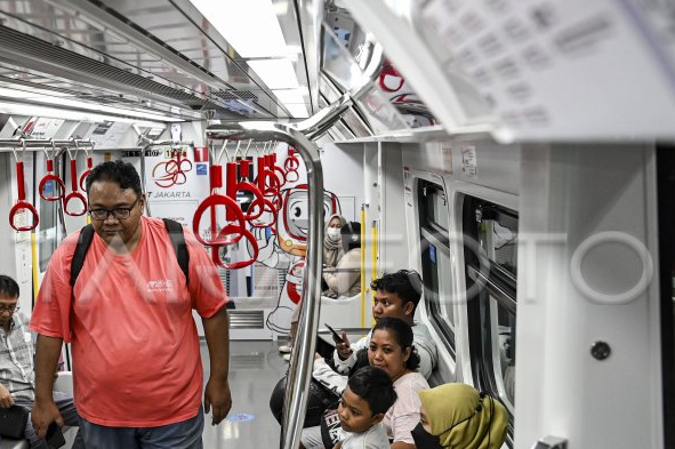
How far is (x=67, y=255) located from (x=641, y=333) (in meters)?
2.60

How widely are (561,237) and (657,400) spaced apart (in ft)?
1.09

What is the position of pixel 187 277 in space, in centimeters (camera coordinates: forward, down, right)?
(353, 24, -67)

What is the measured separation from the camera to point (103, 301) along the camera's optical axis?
11.1 ft

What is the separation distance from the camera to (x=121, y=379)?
3.38m

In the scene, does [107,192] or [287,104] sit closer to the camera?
[107,192]

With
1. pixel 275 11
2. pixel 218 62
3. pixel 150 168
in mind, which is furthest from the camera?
pixel 150 168

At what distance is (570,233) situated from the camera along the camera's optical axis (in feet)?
4.77

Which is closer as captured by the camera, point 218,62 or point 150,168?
point 218,62

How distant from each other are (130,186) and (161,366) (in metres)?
0.79

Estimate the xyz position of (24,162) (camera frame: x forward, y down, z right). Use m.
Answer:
(7.14, -0.57, -2.89)

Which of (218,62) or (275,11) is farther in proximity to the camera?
(218,62)

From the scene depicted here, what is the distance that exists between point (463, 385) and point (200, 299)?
1339mm

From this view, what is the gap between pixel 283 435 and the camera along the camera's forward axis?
85.9 inches

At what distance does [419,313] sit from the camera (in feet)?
20.2

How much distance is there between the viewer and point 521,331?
168 centimetres

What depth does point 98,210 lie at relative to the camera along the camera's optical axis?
10.8 ft

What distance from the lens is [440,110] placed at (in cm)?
117

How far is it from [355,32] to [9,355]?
4171 millimetres

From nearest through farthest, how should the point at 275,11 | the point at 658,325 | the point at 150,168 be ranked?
the point at 658,325
the point at 275,11
the point at 150,168

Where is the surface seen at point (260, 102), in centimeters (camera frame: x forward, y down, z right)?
(460, -70, -45)

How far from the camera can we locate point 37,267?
712 centimetres

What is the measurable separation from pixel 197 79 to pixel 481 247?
6.11 feet
